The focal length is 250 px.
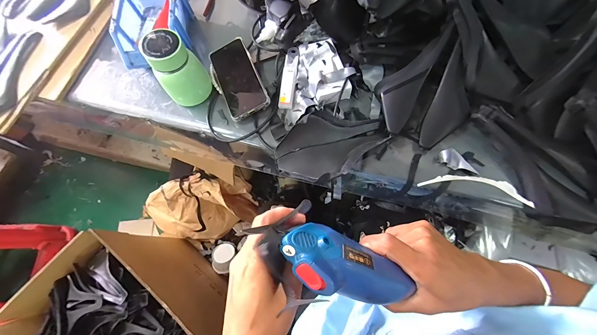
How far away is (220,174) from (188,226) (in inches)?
14.94

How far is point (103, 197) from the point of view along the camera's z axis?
4.453 ft

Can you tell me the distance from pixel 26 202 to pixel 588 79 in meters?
2.191

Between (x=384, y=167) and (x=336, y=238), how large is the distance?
0.263m

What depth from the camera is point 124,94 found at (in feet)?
1.678

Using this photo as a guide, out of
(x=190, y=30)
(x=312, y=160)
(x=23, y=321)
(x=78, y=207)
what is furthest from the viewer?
(x=78, y=207)

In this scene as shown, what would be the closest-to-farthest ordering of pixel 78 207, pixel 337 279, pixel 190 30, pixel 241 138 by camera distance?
pixel 337 279, pixel 241 138, pixel 190 30, pixel 78 207

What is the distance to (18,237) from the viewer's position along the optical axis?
1060mm

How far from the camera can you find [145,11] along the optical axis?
1.812ft

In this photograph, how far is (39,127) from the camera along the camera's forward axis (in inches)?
49.77

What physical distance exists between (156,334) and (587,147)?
96.8 centimetres

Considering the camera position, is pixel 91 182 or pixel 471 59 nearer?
pixel 471 59

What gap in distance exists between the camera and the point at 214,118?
478 mm

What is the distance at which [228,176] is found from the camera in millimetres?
883

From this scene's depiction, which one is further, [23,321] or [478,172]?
[23,321]

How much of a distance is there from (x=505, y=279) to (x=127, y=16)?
744 millimetres

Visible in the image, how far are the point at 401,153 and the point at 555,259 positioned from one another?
1.083 meters

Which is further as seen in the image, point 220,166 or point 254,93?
point 220,166

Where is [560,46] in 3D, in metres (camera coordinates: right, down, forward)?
(0.408, -0.188, 0.391)

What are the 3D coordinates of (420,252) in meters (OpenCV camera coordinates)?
(0.109, 0.076, 0.225)

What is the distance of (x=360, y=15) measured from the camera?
458 millimetres

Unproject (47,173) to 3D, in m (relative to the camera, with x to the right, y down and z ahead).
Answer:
(-1.424, 0.031, 1.424)

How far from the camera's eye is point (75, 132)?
123.2 cm
